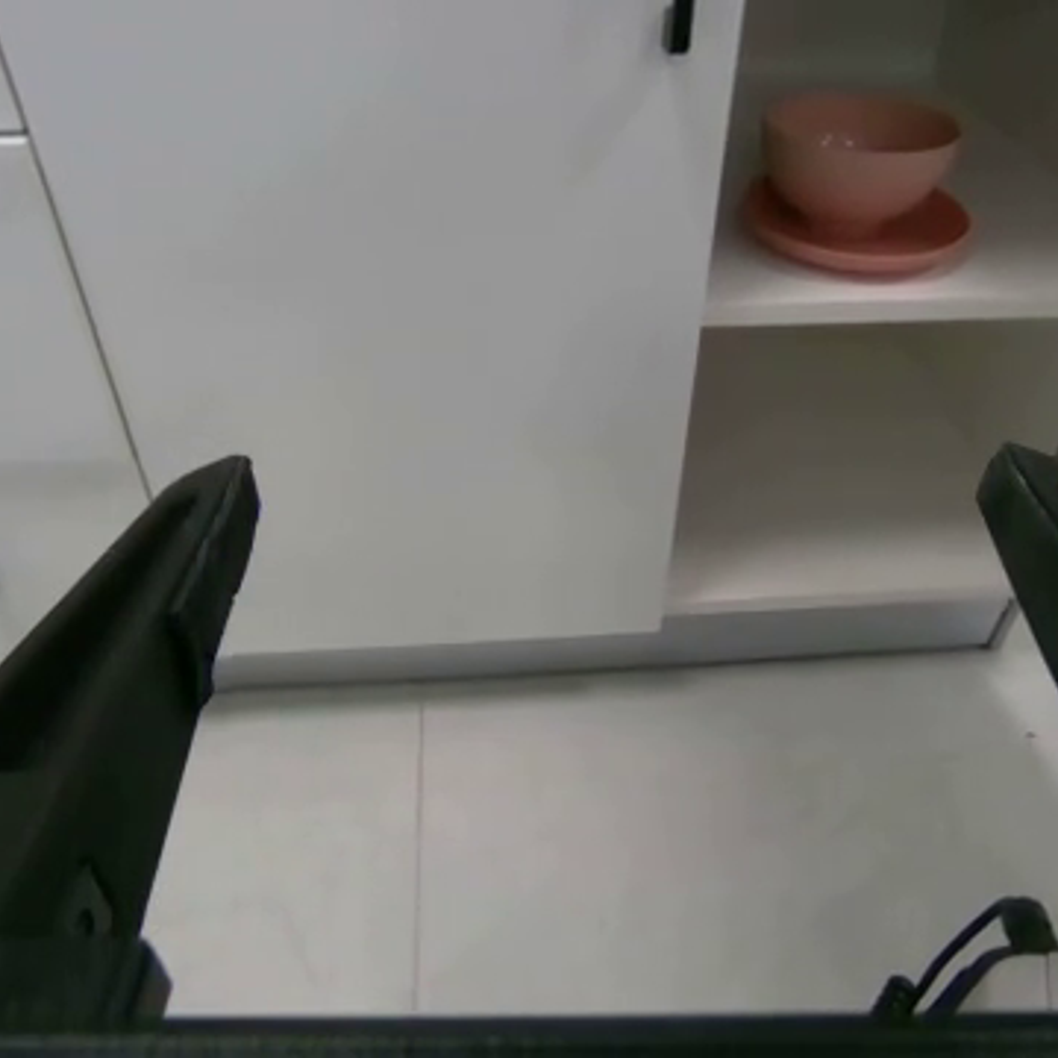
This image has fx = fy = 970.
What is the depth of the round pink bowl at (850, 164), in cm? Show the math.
Actual span ≈ 12.9 cm
Edges: (765, 164), (950, 164)
Span in the image = 950 - 765 = 185 px
Depth = focal length · actual span / span in the image = 970 · 12.9 / 185 = 67.6 cm
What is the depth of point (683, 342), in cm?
65.0
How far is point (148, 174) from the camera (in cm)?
54.4
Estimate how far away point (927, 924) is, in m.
0.766
